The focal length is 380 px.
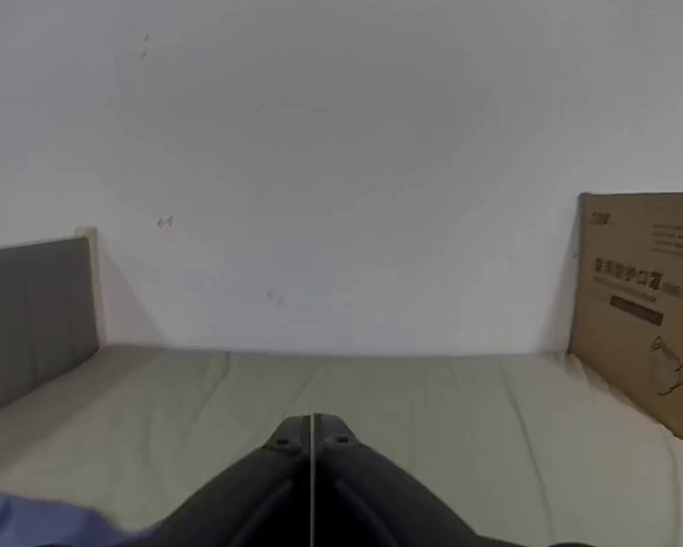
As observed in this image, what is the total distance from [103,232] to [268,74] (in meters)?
0.704

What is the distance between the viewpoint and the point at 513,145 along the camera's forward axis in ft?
3.320

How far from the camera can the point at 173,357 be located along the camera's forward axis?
1.022 metres

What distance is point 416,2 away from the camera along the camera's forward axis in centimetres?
94.1

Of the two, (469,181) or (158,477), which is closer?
(158,477)

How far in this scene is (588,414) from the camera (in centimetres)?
70.8

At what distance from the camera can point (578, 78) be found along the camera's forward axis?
3.164ft

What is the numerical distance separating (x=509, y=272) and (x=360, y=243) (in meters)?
0.451

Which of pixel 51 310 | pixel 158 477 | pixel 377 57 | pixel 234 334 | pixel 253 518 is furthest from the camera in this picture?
pixel 234 334

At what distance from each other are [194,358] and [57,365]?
39.3 centimetres

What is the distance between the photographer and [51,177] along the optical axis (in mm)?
1023

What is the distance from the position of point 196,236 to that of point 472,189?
31.57 inches

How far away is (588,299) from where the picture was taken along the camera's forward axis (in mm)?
1011

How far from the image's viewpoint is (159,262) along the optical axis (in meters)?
1.070

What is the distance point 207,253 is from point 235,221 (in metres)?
0.129

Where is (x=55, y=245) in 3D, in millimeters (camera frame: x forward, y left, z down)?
(849, 771, -70)

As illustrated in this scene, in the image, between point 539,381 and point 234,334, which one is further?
point 234,334

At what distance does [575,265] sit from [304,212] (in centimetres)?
84.6

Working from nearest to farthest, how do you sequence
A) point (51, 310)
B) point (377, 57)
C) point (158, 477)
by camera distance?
point (158, 477) → point (51, 310) → point (377, 57)

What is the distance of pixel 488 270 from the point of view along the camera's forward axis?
1.072m

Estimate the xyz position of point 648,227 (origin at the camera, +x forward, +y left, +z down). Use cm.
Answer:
(73.8, -74.2, -10.2)

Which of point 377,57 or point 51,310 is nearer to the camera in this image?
point 51,310

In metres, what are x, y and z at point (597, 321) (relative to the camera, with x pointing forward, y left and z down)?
(0.956, -0.741, 0.142)
